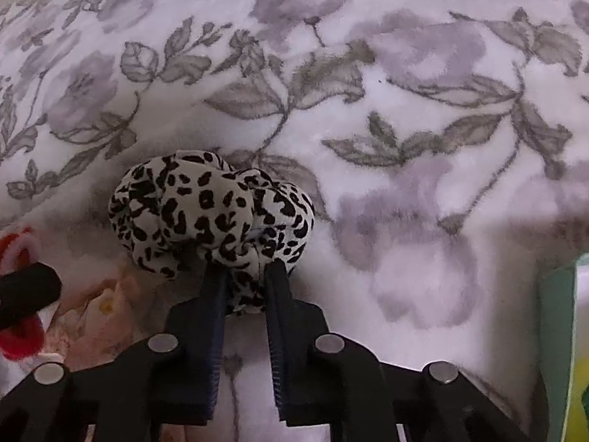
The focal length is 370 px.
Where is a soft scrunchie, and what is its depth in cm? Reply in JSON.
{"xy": [241, 221], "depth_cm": 11.5}
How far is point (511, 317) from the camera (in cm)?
10.1
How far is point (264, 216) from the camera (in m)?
0.121
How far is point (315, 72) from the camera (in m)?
0.159
